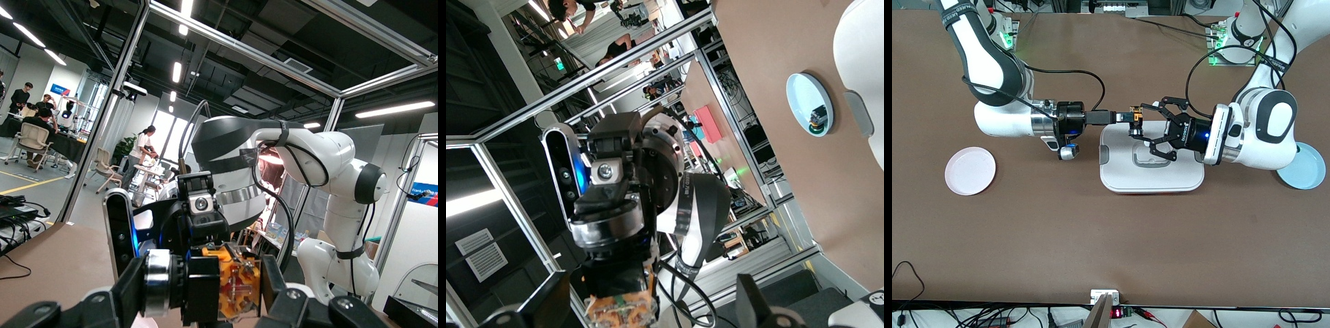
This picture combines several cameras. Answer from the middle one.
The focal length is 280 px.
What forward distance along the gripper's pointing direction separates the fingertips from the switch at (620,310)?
1.2 inches.
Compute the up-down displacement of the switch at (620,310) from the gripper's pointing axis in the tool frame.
Down by 1.5 inches.
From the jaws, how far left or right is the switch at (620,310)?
Left by 1.0 inches.
